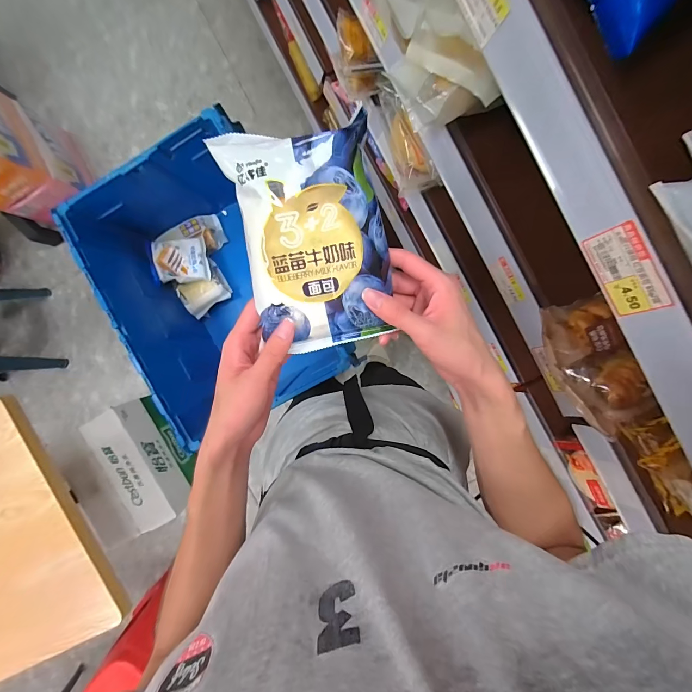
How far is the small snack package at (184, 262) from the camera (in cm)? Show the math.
Edge pixels: (153, 263), (207, 258)
Real span ≈ 14.3 cm
Apparent span = √((207 - 153)² + (263 - 258)²) = 54 px
Focal length ≈ 340 px
Depth = focal length · real span / apparent span = 340 · 14.3 / 54 = 90.0 cm
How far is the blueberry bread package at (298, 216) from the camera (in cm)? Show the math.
Edge pixels: (261, 135), (302, 354)
Real span ≈ 19.3 cm
Apparent span = √((302 - 261)² + (354 - 135)²) = 223 px
Depth = focal length · real span / apparent span = 340 · 19.3 / 223 = 29.4 cm
